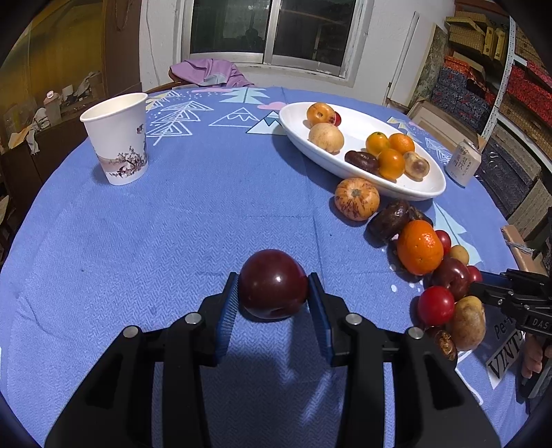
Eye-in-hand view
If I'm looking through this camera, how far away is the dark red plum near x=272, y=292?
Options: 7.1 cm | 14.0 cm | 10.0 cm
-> 10.0 cm
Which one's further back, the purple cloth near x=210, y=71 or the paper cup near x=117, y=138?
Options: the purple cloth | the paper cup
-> the purple cloth
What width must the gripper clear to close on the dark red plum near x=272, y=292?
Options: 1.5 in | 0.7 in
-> 1.5 in
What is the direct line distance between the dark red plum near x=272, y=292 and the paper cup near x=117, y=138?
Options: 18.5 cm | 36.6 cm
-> 18.5 cm
